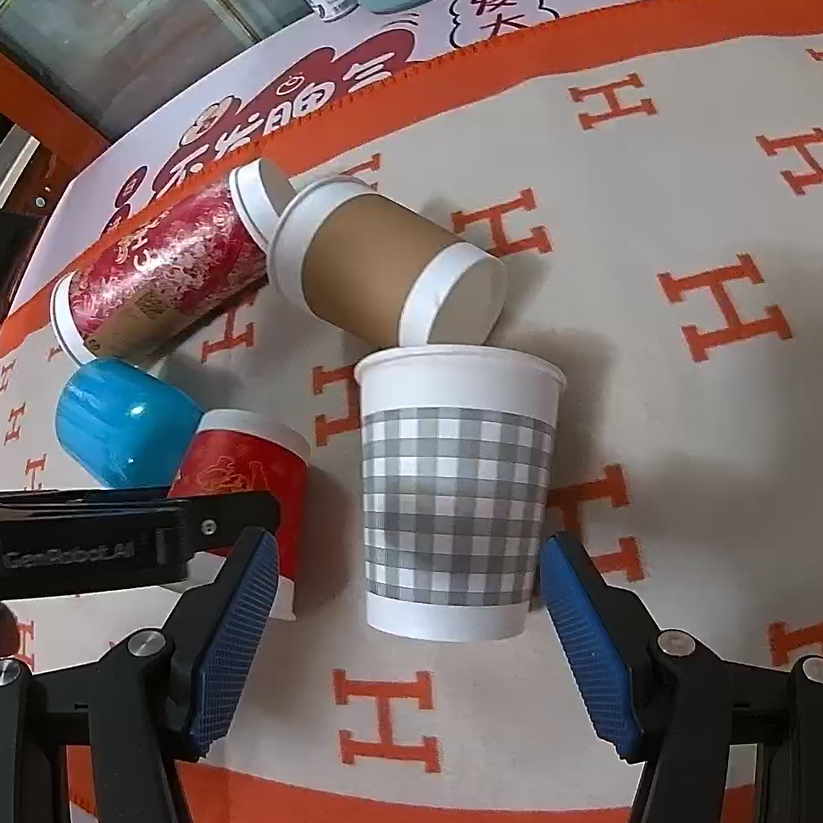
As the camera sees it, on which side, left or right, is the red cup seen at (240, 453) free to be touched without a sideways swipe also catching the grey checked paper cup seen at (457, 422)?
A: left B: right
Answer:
A
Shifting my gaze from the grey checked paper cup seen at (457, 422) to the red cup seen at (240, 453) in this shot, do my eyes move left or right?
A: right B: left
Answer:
B
